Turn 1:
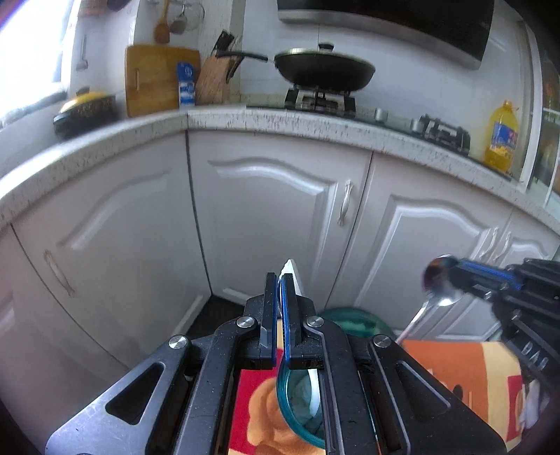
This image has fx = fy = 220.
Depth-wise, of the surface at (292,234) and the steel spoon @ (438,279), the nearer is the steel spoon @ (438,279).
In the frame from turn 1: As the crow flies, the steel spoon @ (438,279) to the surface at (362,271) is 0.46 m.
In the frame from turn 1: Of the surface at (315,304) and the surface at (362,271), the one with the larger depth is the surface at (315,304).
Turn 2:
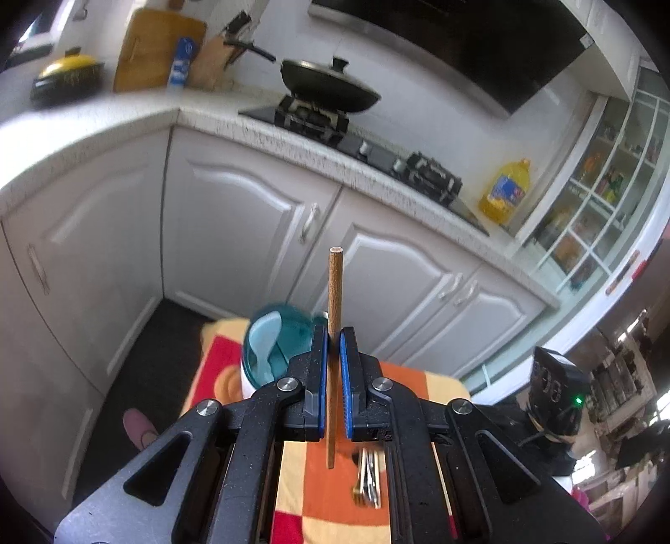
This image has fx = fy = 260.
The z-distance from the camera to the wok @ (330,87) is 0.54 m.
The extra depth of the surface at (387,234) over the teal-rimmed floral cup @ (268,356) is 0.30 m.
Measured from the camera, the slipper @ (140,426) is 0.50 m away.
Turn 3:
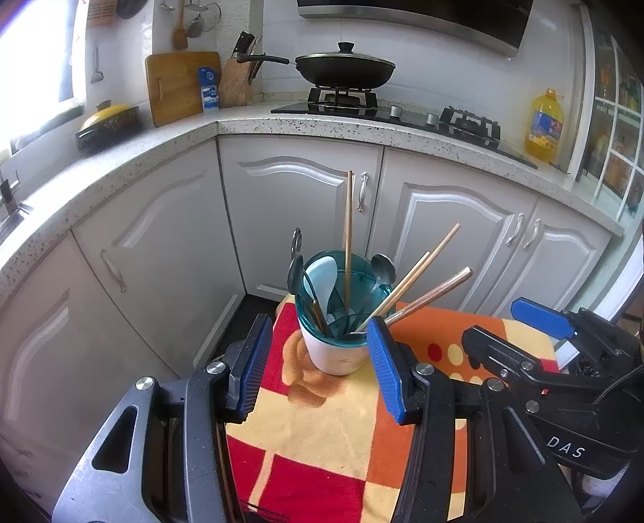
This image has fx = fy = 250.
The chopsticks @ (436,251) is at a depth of 0.24 m.
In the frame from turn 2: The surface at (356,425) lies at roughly 0.07 m from the camera.
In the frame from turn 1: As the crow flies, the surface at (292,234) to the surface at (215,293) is 0.50 m.
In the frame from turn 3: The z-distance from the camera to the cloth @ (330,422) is 0.28 m.
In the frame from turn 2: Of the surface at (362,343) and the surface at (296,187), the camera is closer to the surface at (296,187).
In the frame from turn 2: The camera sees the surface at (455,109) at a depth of 0.83 m.
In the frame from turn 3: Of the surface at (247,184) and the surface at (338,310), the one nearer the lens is the surface at (338,310).
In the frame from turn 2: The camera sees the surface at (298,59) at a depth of 0.76 m.
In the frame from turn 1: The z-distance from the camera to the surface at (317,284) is 0.63 m.
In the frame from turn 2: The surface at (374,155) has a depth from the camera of 0.66 m.
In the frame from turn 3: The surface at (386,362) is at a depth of 0.09 m.
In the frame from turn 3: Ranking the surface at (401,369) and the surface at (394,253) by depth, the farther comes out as the surface at (394,253).
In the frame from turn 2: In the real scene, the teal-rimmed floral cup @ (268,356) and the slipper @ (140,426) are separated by 0.62 m, point to point.
